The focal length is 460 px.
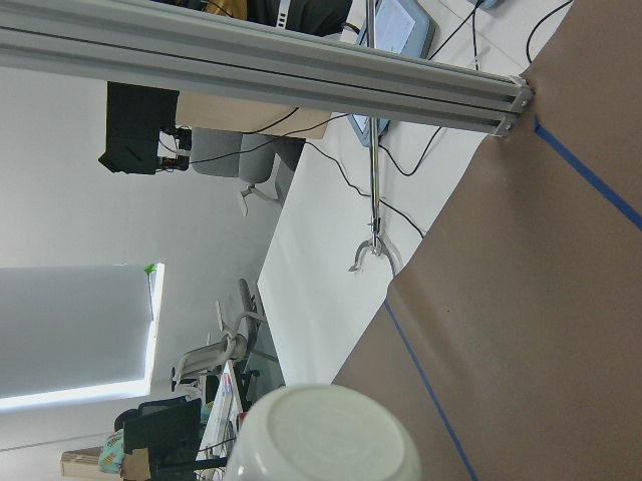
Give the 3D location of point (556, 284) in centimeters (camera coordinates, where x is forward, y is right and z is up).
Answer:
(52.1, 26.3, -5.1)

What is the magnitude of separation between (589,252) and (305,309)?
3.208 ft

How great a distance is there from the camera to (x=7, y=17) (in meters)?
0.324

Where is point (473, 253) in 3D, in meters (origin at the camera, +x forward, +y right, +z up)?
(0.634, 0.207, -0.019)

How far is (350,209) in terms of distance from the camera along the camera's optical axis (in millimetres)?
1144

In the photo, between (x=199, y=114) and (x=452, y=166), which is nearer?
(x=452, y=166)

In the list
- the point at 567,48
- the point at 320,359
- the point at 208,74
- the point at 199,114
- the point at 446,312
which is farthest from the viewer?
the point at 320,359

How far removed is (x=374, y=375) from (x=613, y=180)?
0.543 m

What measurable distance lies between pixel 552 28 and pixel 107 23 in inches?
22.42

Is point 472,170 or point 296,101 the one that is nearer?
point 296,101

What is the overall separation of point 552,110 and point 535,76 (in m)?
0.049

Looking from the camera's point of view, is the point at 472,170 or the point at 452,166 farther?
the point at 452,166

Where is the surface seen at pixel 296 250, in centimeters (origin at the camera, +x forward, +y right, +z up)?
(144.8, -8.1, -3.5)

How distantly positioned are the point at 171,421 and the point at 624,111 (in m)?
1.992

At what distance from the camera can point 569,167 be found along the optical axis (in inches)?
19.91

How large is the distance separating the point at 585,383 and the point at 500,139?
0.986 ft

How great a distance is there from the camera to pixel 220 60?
1.296ft

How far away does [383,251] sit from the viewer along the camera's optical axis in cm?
101.0

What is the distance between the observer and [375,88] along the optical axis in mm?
466

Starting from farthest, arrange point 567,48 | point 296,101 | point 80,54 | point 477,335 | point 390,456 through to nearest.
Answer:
point 477,335 → point 567,48 → point 296,101 → point 80,54 → point 390,456

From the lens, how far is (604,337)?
0.472 meters

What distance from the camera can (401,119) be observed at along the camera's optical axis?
505 millimetres

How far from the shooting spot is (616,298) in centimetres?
46.1
